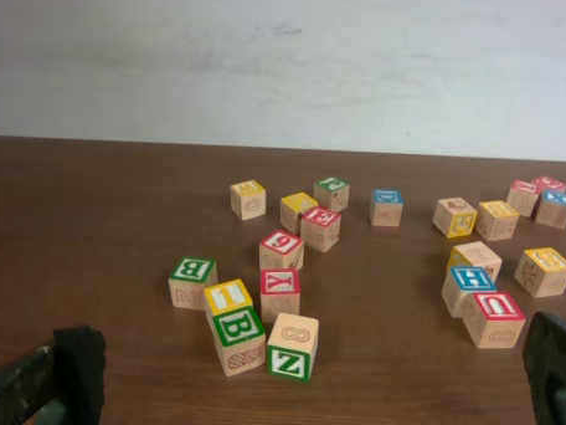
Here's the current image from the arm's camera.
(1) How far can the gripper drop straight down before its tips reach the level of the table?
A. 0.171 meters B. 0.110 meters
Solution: A.
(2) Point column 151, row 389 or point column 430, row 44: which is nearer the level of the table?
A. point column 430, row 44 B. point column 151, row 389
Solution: B.
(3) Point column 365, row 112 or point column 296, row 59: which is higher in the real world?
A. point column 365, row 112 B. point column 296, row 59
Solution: B.
